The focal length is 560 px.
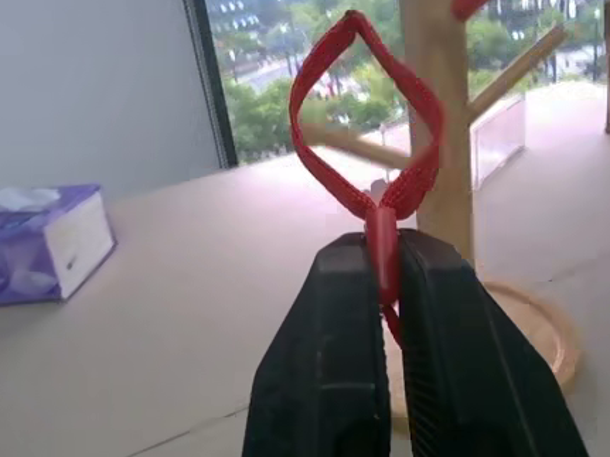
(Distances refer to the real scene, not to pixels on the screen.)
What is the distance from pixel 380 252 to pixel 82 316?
0.372 meters

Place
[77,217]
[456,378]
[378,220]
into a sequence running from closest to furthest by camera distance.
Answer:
[456,378] < [378,220] < [77,217]

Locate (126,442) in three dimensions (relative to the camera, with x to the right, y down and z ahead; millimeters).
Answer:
(-88, 106, 282)

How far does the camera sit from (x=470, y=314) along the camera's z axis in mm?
70

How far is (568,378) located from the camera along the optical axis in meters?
0.255

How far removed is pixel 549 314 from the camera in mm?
299

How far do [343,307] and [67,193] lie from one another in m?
0.431

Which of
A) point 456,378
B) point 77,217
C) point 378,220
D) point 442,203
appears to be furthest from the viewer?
point 77,217

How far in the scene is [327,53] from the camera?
121 millimetres

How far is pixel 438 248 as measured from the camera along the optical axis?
87 mm

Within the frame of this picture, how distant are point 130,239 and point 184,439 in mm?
302

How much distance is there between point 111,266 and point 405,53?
350 mm

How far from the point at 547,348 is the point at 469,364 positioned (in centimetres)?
23.9

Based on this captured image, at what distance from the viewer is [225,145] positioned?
33.66 inches

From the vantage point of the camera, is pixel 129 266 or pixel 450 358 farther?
pixel 129 266

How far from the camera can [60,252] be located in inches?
16.44

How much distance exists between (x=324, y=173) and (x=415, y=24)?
0.433 feet

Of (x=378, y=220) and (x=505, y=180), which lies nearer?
(x=378, y=220)

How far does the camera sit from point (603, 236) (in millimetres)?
394

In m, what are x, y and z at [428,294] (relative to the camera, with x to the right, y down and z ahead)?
(0.016, 0.009, 0.073)

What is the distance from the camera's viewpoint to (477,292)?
7.4 centimetres

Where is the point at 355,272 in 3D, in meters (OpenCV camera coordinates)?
(0.007, 0.006, 0.078)

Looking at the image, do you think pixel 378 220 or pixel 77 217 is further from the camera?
pixel 77 217
